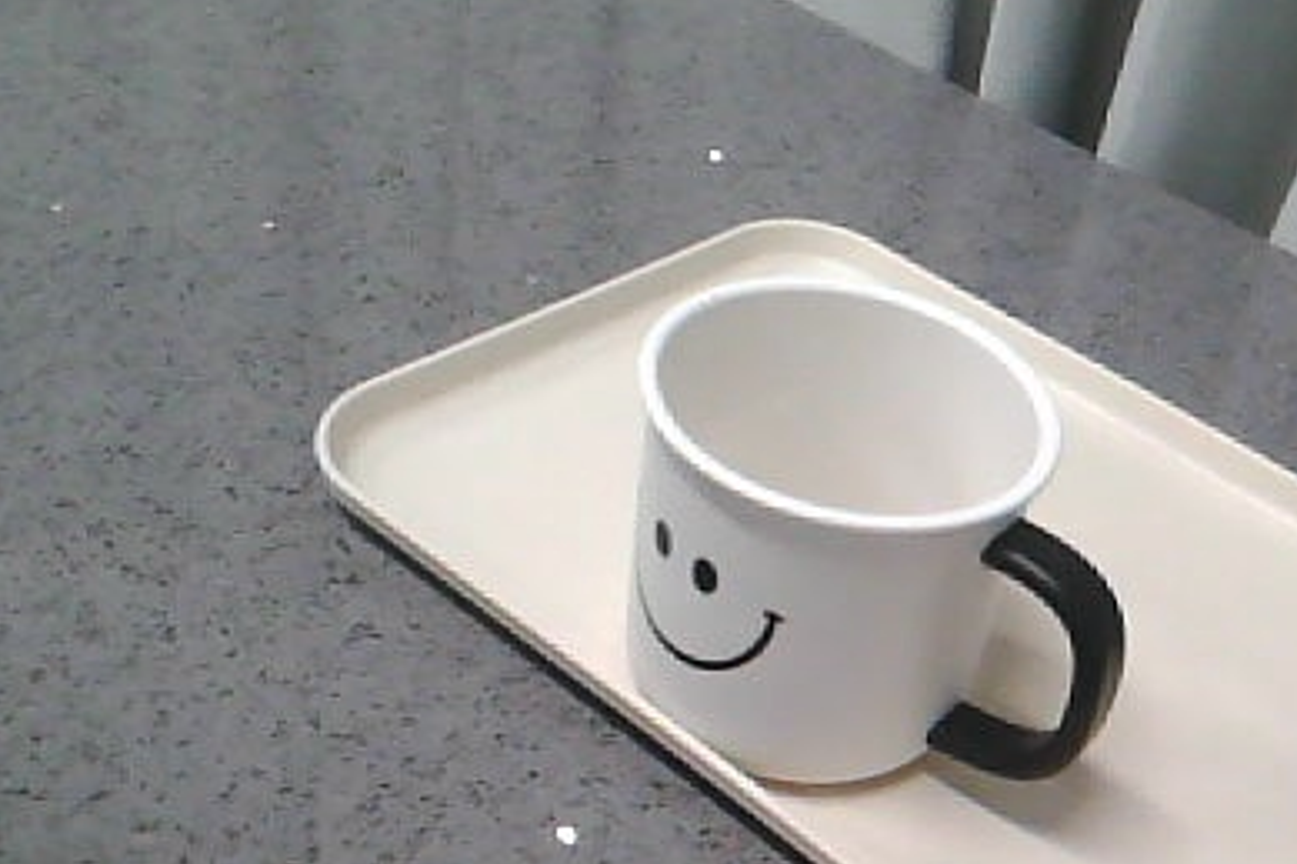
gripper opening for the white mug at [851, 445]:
0.092 m
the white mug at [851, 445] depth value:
0.414 m
